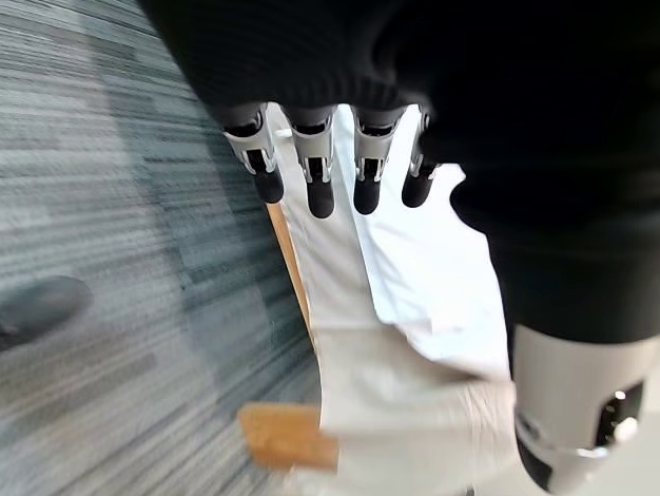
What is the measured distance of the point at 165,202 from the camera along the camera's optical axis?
0.61 metres

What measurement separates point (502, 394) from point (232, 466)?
0.51 m

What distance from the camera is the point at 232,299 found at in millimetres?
683

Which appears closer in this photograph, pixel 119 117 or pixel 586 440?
pixel 586 440

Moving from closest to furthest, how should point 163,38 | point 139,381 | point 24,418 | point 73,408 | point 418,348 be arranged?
point 163,38 < point 418,348 < point 24,418 < point 73,408 < point 139,381

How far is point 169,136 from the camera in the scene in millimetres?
637

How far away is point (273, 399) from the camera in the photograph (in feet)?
2.35

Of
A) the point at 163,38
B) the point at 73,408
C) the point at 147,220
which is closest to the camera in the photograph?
the point at 163,38

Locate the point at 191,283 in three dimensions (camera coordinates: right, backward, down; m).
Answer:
(-0.258, -0.621, 0.067)

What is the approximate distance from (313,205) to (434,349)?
0.27 metres

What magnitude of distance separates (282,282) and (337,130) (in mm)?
477

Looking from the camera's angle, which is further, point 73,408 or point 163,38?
point 73,408

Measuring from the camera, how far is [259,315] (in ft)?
2.40

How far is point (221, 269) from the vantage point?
675 millimetres

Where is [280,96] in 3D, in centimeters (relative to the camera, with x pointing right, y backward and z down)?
(-1.1, -7.5, -3.3)

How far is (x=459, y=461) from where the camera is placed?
0.44 metres

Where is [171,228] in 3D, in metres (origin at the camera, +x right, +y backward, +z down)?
(-0.287, -0.611, -0.035)

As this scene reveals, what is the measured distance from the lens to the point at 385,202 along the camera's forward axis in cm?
38.1

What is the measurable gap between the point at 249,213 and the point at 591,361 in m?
0.74

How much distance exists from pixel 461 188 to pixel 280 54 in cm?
4.3

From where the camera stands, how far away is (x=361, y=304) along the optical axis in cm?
45.2

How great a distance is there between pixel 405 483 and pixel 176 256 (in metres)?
0.53
